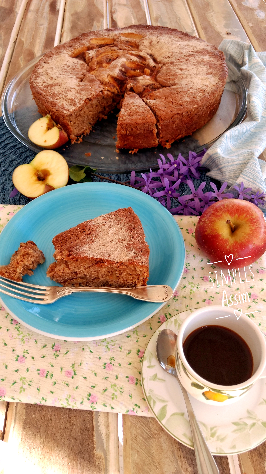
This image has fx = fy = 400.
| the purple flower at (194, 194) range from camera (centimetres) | 42.7 |
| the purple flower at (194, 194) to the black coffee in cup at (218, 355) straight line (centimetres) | 19.2 |
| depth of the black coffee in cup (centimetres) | 28.8 |
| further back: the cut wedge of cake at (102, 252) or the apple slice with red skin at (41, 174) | apple slice with red skin |
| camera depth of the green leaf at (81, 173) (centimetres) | 45.2 |
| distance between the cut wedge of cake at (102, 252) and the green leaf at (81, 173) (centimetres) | 13.5 |
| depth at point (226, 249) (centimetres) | 36.5 |
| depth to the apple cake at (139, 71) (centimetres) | 57.6 |
